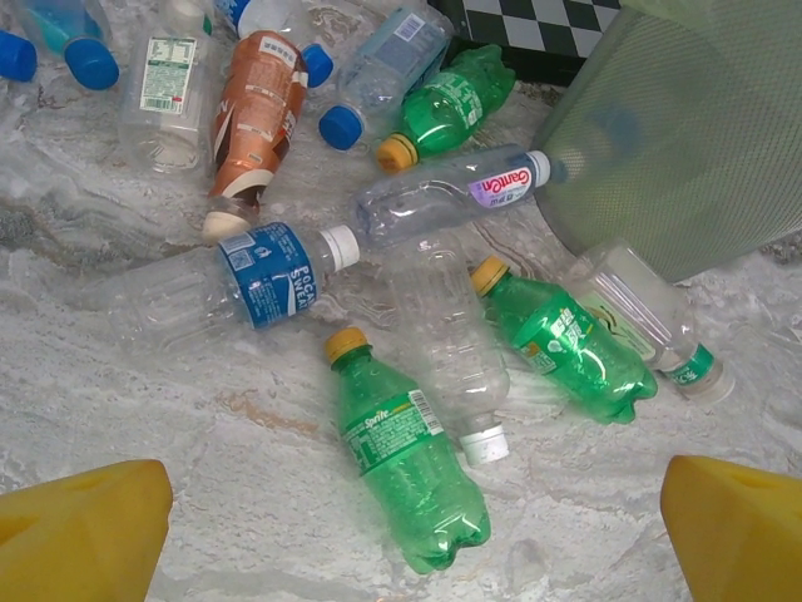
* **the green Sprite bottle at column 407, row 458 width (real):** 5.7 centimetres
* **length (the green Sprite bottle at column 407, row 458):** 15.7 centimetres
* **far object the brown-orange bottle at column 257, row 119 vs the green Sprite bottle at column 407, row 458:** the brown-orange bottle
